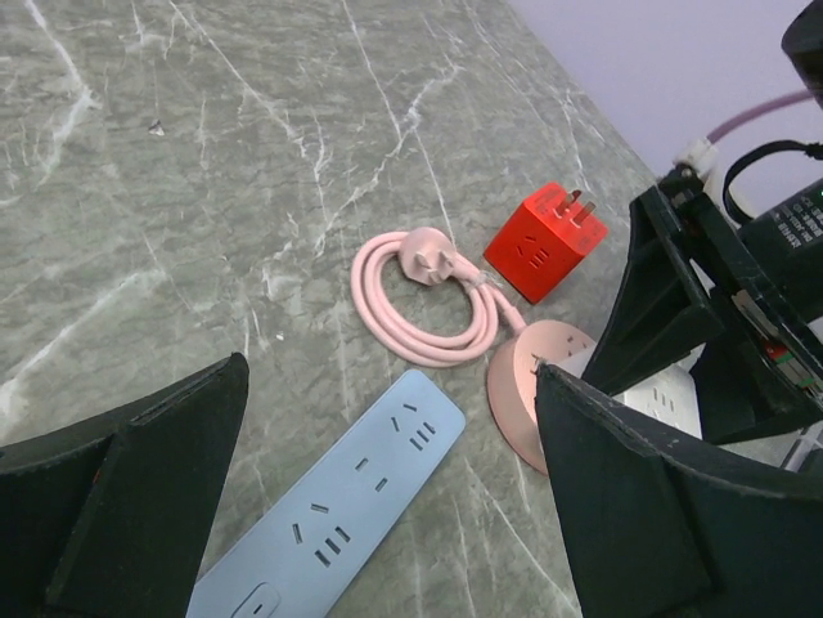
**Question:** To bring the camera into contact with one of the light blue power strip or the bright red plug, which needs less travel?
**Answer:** the light blue power strip

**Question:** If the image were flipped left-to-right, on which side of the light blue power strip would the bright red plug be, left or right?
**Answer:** left

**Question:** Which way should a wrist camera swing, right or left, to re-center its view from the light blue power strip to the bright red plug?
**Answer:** right

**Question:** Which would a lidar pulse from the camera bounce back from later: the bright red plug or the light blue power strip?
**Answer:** the bright red plug

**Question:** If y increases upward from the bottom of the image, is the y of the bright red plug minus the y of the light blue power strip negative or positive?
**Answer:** positive

